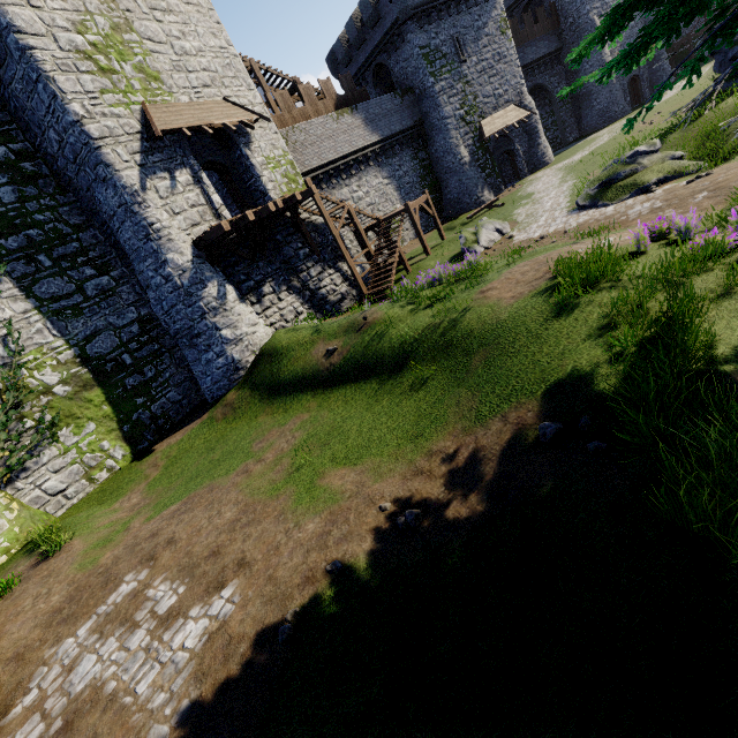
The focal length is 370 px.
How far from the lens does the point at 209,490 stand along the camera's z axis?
995cm

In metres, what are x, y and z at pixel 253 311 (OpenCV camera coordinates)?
(-5.04, -2.48, 16.05)

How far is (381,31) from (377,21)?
2.12ft

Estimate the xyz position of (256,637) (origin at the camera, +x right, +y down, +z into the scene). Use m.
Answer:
(-1.55, 3.69, 5.07)

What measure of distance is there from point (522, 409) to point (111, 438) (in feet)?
48.5

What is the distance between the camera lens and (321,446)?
9.35 metres

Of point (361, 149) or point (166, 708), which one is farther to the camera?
point (361, 149)

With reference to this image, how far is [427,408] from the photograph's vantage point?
27.0 ft

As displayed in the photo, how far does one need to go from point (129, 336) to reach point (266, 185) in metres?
9.39

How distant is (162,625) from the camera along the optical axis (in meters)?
6.14

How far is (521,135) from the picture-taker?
32.4 metres

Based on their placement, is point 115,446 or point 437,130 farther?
point 437,130

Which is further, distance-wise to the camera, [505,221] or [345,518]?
[505,221]

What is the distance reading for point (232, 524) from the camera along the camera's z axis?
26.0 feet

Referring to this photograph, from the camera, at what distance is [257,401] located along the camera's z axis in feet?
45.3

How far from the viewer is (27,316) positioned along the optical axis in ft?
41.5

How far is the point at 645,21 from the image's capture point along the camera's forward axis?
3738 centimetres

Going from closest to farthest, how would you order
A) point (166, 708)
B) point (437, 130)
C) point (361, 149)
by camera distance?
point (166, 708)
point (361, 149)
point (437, 130)

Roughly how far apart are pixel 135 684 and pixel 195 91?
19906 mm

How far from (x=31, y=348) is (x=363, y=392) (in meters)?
11.6

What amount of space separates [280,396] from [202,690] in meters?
9.06

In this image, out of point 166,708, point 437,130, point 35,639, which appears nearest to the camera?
point 166,708

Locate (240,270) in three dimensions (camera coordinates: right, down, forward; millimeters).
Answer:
(-5825, -4467, 16719)
